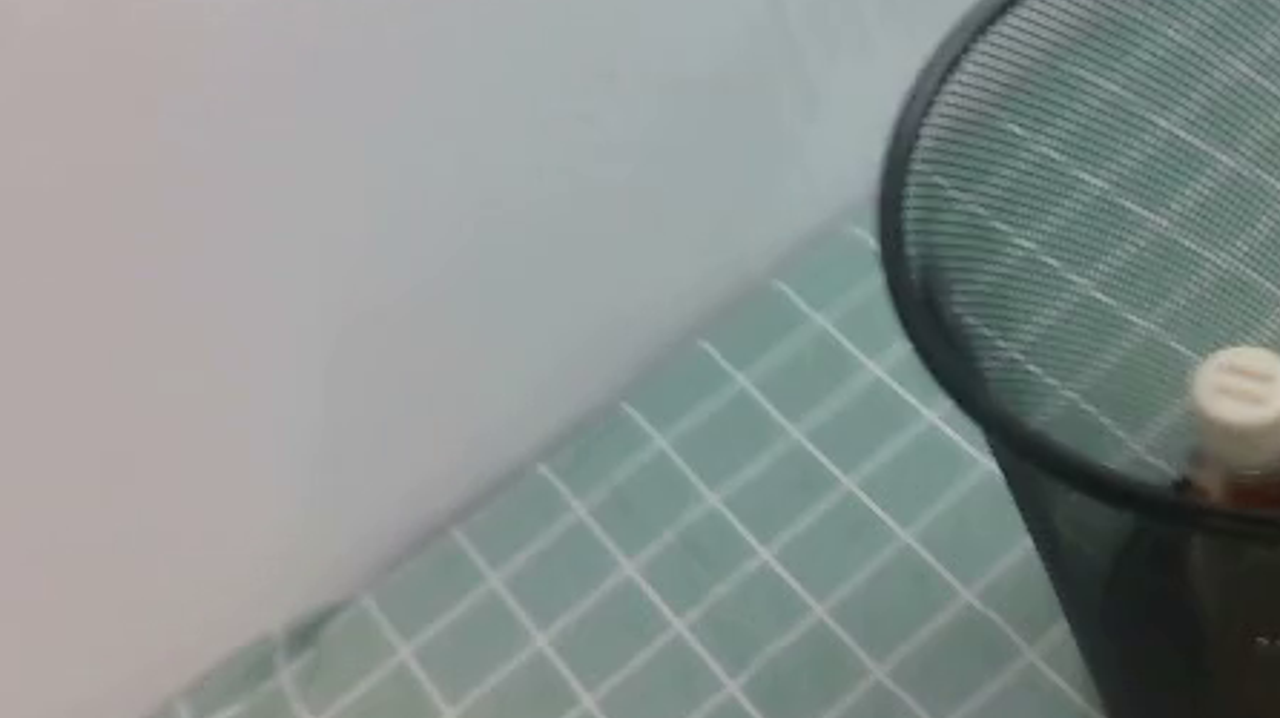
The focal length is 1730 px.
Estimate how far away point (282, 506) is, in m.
0.734
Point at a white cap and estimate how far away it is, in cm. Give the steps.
Position in the image: (1244, 389)
Edges: (1242, 349), (1255, 466)
Span in the image = √((1255 − 1242)² + (466 − 349)²) = 118 px
Physical span ≈ 3.4 cm
Depth = focal length × physical span ÷ span in the image = 1730 × 3.4 ÷ 118 = 49.8 cm
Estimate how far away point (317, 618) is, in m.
0.778
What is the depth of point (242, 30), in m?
0.604
